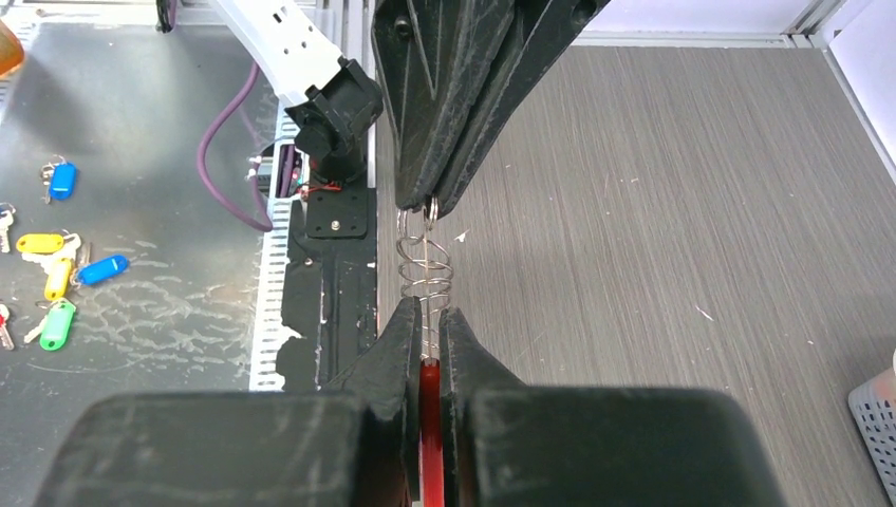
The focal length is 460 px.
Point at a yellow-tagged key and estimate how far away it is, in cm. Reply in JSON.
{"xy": [60, 269], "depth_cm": 48.3}
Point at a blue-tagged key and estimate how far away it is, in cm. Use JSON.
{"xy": [97, 271], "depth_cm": 48.7}
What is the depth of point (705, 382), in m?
0.490
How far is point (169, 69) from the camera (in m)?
0.617
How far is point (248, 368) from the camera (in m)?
0.464
